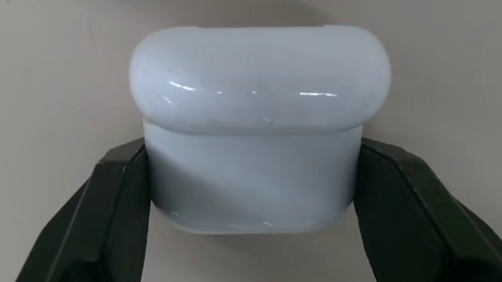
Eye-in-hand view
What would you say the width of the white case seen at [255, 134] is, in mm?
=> Around 46 millimetres across.
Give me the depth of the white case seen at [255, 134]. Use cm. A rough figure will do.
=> Roughly 8 centimetres from the viewpoint.
